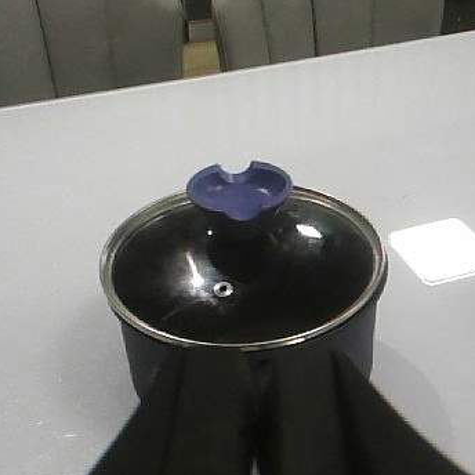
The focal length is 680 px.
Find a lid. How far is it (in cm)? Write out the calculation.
Position in the image: (195, 275)
Opposite edges: (102, 255), (383, 255)
Span in the image = 383 - 102 = 281 px
Actual span ≈ 17.1 cm
Depth = focal length · actual span / span in the image = 680 · 17.1 / 281 = 41.4 cm
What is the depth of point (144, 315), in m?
0.368
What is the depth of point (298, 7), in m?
1.347
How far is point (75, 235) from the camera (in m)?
0.597
